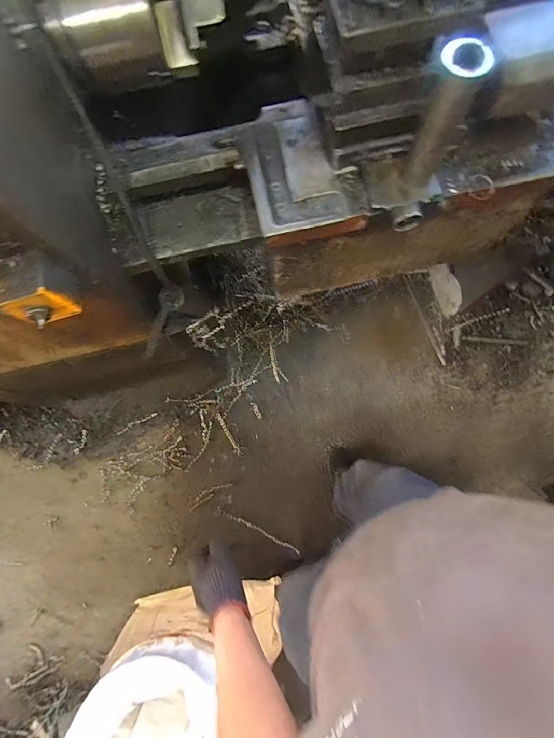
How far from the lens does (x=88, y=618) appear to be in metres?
1.236

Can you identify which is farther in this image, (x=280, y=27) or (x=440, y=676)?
(x=280, y=27)

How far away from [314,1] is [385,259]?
0.383 metres

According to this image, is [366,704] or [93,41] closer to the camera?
[366,704]

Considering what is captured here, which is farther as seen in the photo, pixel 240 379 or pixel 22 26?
pixel 240 379

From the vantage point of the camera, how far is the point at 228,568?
57.5 centimetres

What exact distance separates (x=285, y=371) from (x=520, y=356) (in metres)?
0.870

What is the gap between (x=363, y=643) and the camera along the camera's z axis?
275mm

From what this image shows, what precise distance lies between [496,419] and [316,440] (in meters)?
0.662

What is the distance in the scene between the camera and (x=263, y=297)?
133.9 cm

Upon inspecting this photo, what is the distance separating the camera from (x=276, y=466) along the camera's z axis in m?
1.326

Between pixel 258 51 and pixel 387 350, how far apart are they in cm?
101.1

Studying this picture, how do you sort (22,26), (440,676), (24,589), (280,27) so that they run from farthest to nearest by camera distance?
(24,589), (280,27), (22,26), (440,676)

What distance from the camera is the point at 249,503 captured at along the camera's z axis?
1296 mm

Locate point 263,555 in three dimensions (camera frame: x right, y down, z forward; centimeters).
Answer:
(-4.4, 62.4, 123.7)

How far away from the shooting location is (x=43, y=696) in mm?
1157

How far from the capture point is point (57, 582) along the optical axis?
1262 mm

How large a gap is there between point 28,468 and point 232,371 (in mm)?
808

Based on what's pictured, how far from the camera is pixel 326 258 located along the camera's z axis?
65.5 cm

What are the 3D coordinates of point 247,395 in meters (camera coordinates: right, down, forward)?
(-0.110, 0.099, 1.369)

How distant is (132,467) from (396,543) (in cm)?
117.5

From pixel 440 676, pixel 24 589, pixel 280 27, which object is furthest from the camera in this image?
pixel 24 589

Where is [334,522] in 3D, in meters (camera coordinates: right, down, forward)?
(0.194, 0.521, 1.254)
